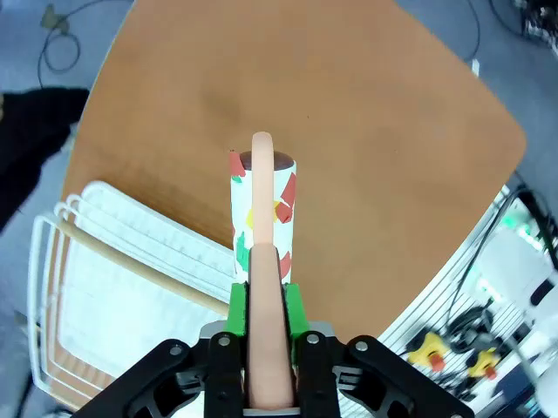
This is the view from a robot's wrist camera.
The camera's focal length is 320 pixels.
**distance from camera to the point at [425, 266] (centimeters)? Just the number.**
47.0

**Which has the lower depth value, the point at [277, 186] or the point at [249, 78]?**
point at [277, 186]

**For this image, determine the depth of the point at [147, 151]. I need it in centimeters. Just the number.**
39.8

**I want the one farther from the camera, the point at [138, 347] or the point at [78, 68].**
point at [78, 68]

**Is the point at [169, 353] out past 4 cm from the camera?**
Yes.

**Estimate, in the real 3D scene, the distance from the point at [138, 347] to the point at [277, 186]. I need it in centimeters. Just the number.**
58.9

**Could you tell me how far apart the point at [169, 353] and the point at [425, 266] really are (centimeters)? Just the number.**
46.4

